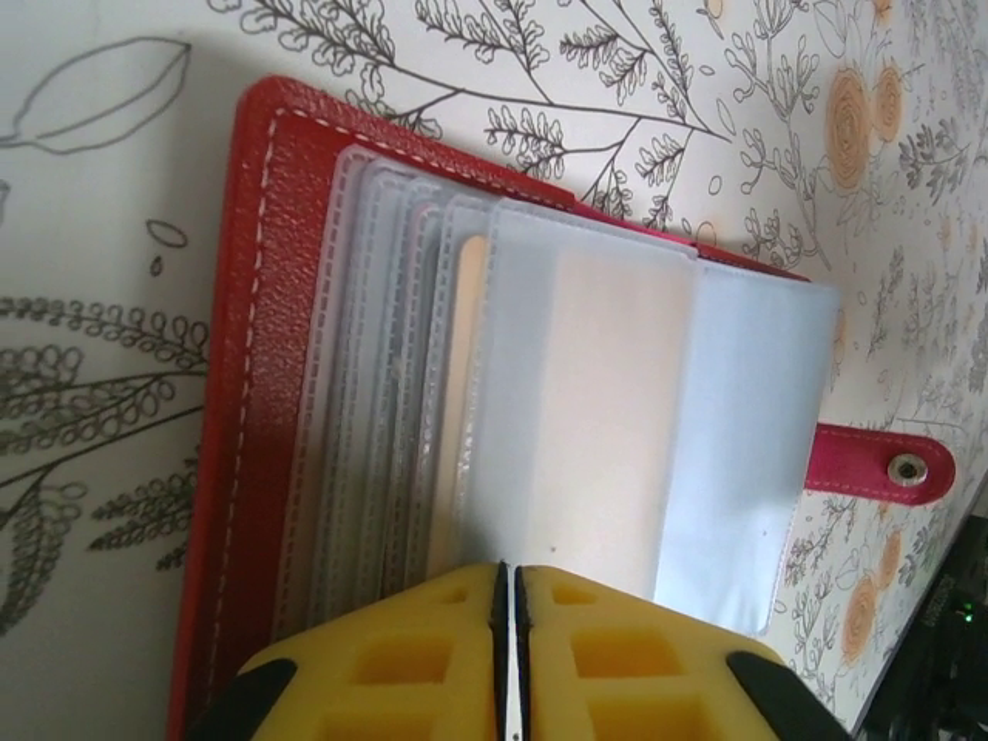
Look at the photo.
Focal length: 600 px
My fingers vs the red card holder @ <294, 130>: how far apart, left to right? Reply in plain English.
The lateral move that lines the hand up with the red card holder @ <294, 130> is 2.6 cm to the left.
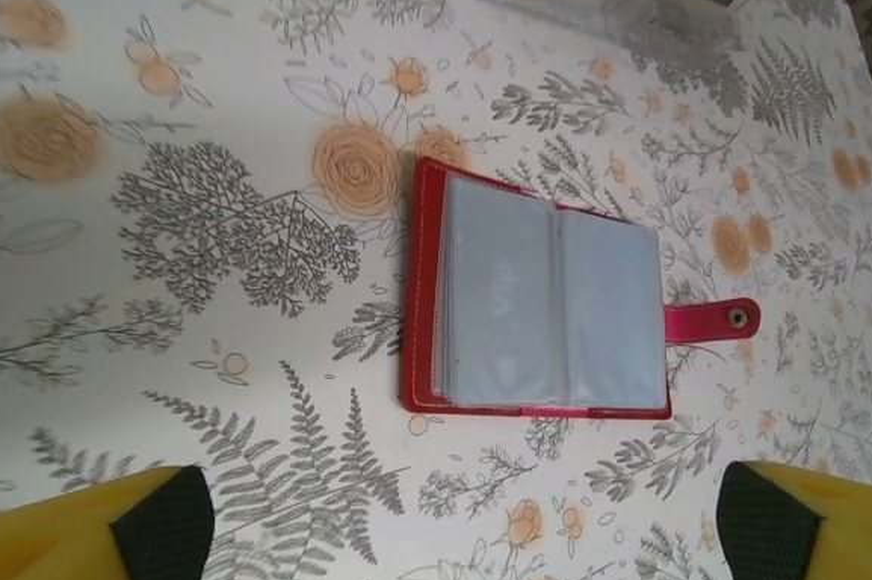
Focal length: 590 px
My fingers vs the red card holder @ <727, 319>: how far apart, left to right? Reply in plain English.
The lateral move that lines the hand up with the red card holder @ <727, 319> is 14.3 cm to the right.
